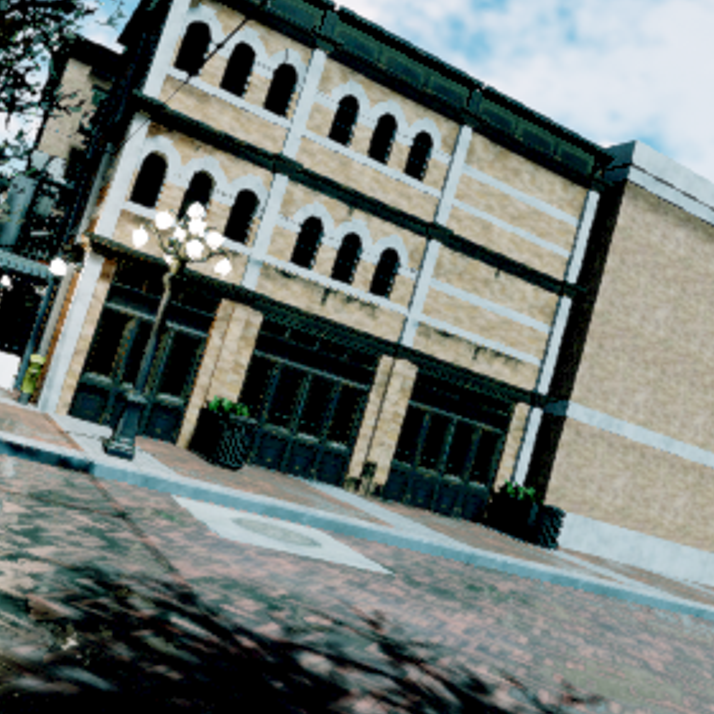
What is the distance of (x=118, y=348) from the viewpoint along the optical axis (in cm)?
1584

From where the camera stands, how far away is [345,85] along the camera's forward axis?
17.5m

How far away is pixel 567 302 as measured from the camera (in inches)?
798

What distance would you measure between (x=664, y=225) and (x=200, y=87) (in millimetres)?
12885

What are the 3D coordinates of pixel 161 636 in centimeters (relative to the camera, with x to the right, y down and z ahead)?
(-107, 152, 448)

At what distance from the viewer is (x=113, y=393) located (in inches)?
619

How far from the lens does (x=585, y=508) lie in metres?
21.1

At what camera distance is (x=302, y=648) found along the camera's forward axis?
505 cm

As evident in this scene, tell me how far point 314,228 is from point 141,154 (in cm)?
394

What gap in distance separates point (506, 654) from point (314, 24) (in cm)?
1418

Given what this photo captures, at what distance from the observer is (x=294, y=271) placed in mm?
17053

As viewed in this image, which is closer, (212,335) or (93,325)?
(93,325)

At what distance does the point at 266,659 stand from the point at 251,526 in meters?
4.70

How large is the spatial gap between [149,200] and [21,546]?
11.5 meters

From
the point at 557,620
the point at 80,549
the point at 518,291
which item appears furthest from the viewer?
the point at 518,291

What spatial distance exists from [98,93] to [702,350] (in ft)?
86.4

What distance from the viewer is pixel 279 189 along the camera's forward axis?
16731mm

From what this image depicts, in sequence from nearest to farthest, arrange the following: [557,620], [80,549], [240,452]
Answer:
[80,549]
[557,620]
[240,452]

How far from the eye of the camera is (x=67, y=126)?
34.0 metres

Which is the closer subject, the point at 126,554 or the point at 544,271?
the point at 126,554

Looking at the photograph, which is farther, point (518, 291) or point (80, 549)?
point (518, 291)

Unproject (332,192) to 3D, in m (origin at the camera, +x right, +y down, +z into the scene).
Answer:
(-0.53, -3.56, 17.39)

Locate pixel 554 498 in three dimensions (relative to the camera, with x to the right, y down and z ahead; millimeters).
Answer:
(4924, 3493, 20604)
